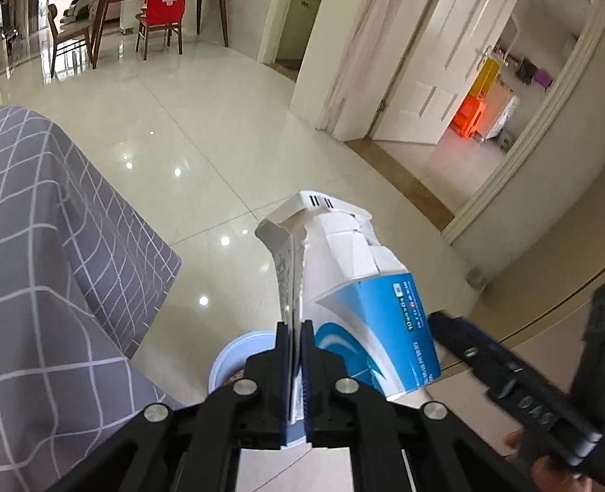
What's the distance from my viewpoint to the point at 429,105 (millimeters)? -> 1740 mm
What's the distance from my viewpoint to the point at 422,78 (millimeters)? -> 1487 mm
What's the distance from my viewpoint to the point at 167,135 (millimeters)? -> 1299 mm
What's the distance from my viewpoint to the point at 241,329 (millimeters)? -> 829 mm
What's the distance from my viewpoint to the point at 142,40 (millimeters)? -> 2114 mm
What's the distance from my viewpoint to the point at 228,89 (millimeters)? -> 1790 mm
